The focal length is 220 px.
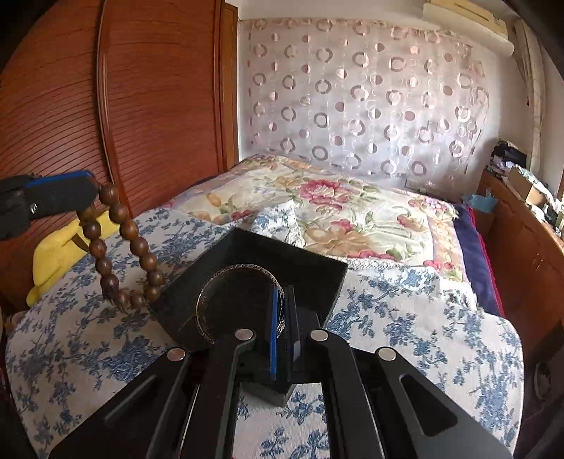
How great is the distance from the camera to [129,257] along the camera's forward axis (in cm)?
27.2

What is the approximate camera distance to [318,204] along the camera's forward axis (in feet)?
3.22

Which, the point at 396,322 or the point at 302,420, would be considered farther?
the point at 396,322

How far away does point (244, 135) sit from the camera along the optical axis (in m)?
2.12

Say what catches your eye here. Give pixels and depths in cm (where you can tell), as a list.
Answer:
- thin silver bangle (212, 300)
- bed (405, 318): 19.7 cm
- shallow black tray (317, 275): 20.5 cm
- reddish wooden wardrobe (141, 106): 65.1 cm
- floral quilt (317, 198): 103.3 cm

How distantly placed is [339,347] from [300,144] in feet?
6.94

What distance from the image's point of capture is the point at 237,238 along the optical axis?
230mm

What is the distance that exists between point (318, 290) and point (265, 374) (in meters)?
0.15

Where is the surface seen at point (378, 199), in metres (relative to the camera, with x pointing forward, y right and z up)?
(1.041, 0.510, 0.201)

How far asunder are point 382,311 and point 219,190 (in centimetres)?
88.9

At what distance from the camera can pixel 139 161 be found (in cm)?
75.6

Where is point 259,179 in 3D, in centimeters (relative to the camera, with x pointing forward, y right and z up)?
(114.4, -11.5, 32.0)

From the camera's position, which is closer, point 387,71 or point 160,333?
point 160,333

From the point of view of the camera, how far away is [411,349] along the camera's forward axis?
0.17 m

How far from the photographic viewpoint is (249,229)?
0.69 meters

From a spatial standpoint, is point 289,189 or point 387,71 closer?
point 289,189

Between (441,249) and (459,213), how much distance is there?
450 mm

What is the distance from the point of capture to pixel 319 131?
1807 mm
